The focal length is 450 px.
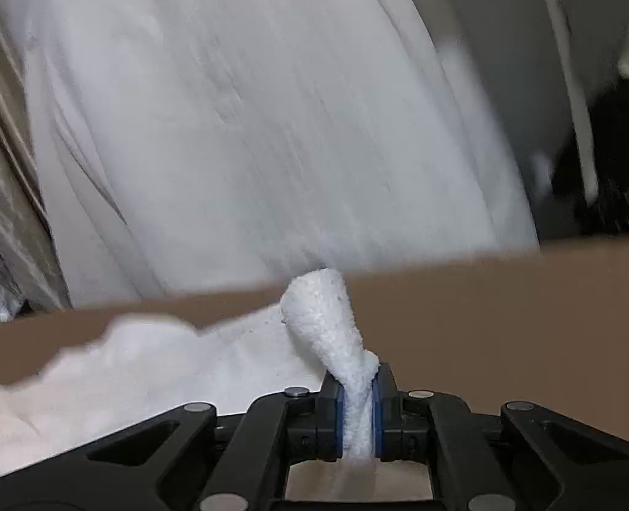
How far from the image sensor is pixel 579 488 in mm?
53

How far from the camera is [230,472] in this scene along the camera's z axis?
0.219ft

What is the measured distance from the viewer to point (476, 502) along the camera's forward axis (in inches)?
2.15

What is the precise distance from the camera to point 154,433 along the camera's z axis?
84 mm

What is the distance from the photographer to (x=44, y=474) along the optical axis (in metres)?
0.058

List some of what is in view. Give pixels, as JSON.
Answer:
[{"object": "large white coat", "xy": [254, 94]}]

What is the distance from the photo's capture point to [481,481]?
0.060 m

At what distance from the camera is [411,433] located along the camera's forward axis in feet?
0.303
